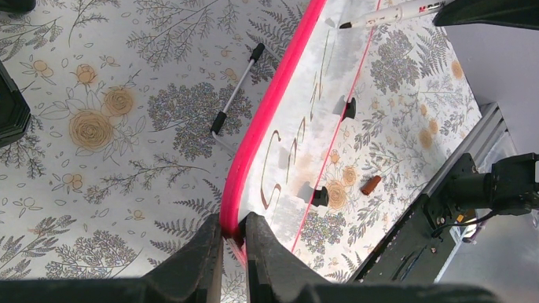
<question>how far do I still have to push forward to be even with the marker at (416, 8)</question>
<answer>~4.8 inches</answer>
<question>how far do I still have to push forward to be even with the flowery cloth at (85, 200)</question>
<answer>~4.2 inches</answer>
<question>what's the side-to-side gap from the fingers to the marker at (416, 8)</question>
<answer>right by 4.1 inches</answer>
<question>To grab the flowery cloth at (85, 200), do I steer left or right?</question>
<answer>left</answer>
